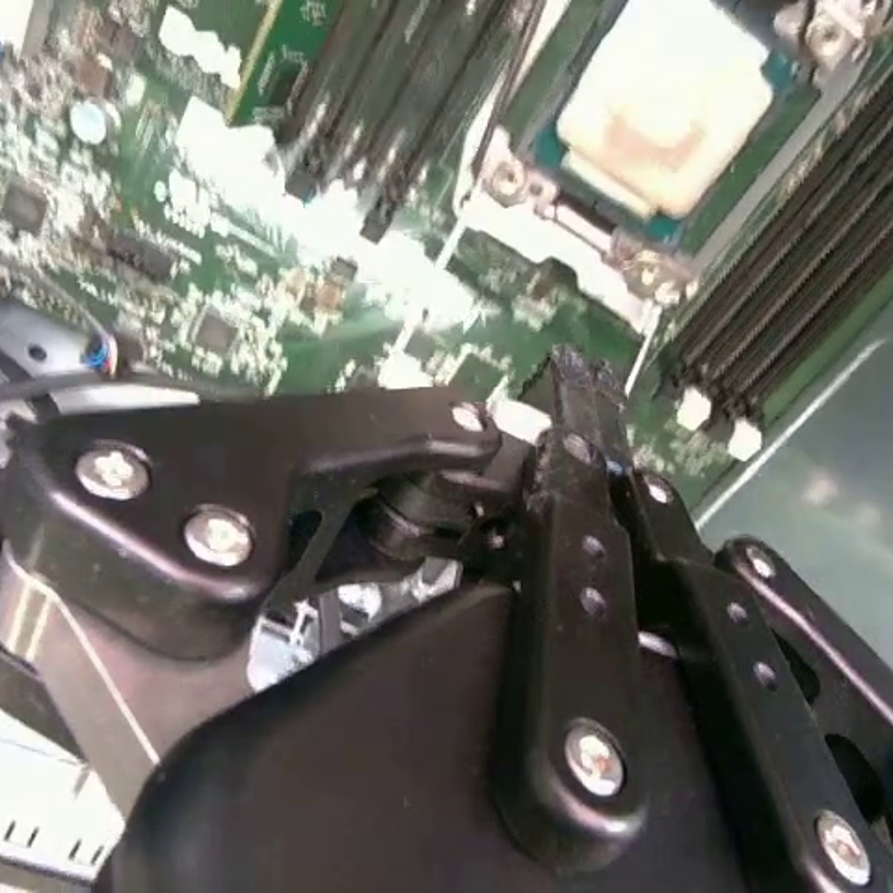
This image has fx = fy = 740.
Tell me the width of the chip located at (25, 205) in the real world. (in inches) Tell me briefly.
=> Best guess: 0.5 inches.
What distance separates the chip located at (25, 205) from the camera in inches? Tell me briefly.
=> 7.8 inches from the camera.
